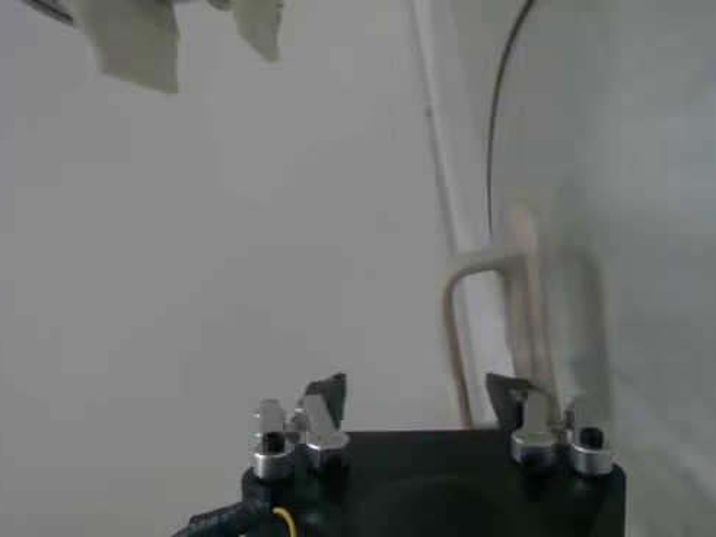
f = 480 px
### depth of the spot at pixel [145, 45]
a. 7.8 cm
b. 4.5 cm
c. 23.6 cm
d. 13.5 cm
c.

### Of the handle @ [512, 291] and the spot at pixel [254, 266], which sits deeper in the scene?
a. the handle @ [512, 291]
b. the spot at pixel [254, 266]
b.

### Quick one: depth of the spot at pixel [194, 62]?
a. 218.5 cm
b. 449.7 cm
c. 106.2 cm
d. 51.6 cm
d.

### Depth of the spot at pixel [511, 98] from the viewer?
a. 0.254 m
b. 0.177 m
a.

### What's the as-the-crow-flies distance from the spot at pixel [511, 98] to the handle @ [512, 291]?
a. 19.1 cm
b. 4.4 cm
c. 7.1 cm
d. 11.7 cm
d.

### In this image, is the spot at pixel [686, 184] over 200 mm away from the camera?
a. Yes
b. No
b.

